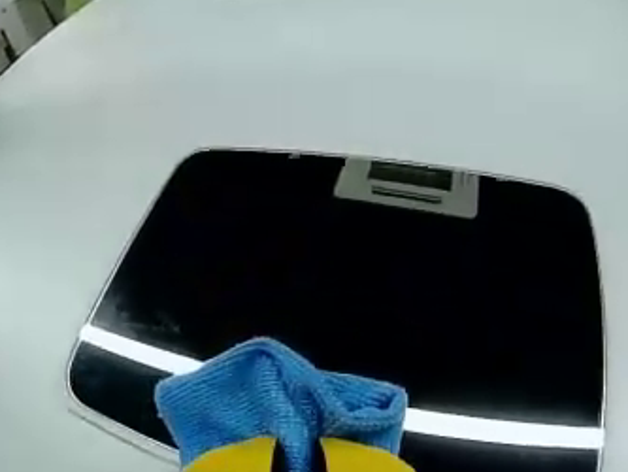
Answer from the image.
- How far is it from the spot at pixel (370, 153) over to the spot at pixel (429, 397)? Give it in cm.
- 13.8 centimeters.
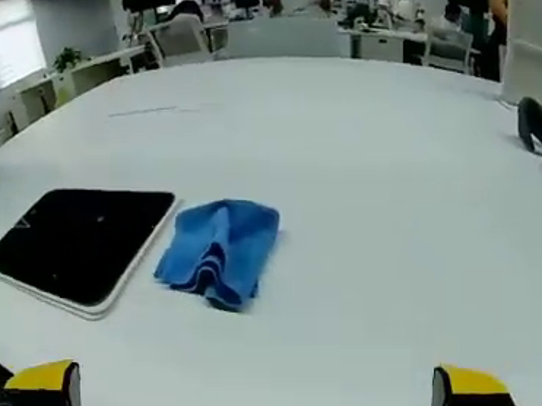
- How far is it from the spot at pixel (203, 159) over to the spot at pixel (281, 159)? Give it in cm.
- 10.2 centimeters.
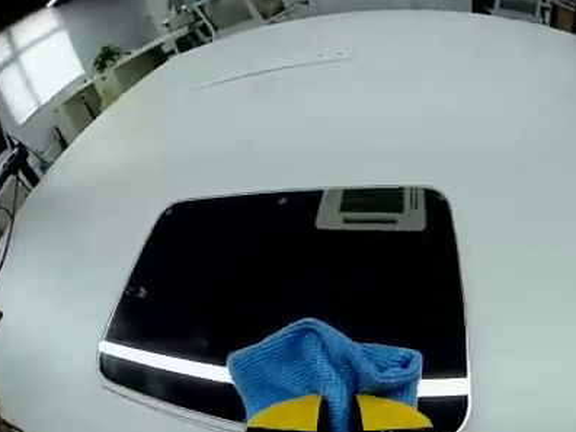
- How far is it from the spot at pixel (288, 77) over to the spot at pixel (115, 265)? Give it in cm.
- 36.5 centimeters.
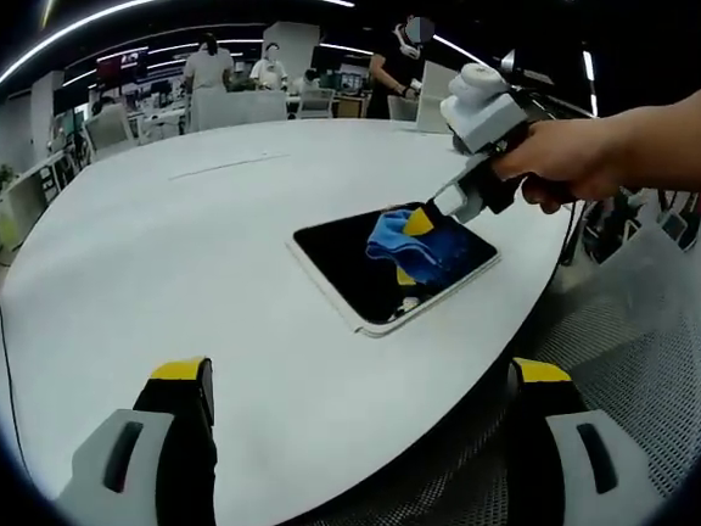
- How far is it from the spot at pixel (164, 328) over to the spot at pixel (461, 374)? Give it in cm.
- 26.2 centimeters.
